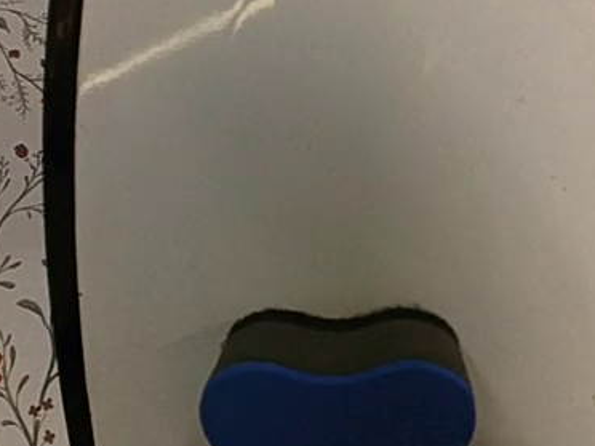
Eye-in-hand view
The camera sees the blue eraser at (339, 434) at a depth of 7.2 cm.
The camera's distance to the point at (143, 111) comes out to 7.6 cm.
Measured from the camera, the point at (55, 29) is 7.3 cm away.
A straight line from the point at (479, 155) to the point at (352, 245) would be 2.2 cm long.
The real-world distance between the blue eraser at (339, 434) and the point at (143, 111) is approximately 5.4 cm.
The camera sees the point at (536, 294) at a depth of 7.9 cm.
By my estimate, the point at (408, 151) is 7.4 cm from the camera.
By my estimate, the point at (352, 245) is 8.0 cm from the camera.
